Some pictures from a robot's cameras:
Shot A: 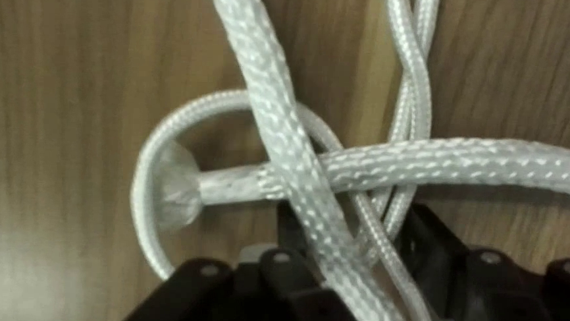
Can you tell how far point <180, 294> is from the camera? 107 mm
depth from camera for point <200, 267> 116 mm
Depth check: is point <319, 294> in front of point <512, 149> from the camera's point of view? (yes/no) yes
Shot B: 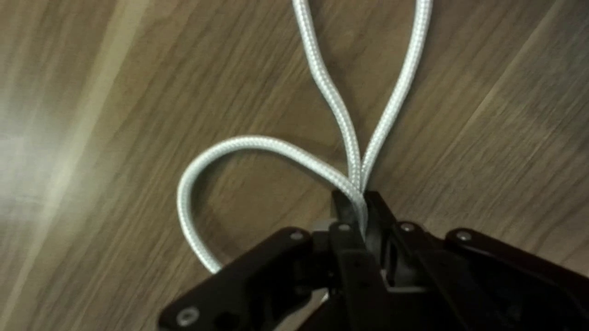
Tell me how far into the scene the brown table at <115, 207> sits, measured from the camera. 173 mm
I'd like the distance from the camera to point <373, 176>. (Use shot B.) 169 mm
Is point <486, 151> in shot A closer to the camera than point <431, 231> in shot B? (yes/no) yes
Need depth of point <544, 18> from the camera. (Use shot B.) 151 mm
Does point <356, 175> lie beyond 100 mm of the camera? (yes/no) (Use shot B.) yes
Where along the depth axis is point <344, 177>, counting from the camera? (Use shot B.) 161 mm
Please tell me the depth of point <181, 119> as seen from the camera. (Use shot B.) 162 mm
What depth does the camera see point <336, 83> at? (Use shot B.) 157 mm
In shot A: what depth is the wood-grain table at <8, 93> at 157 mm
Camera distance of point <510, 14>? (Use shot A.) 155 mm
